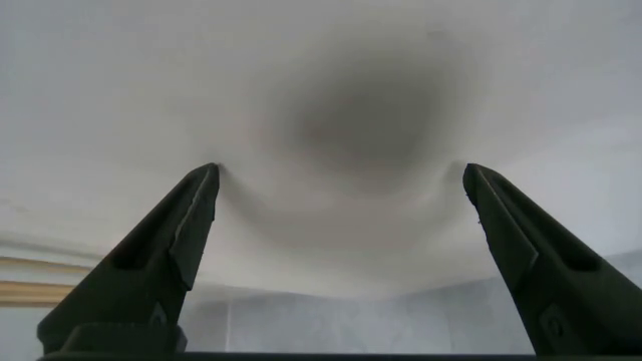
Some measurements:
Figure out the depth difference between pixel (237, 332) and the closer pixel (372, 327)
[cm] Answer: 15.0 cm
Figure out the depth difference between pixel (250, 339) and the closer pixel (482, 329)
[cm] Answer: 24.1 cm
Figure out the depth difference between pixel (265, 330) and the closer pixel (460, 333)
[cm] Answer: 19.5 cm
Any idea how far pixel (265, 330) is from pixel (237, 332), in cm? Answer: 9.7 cm
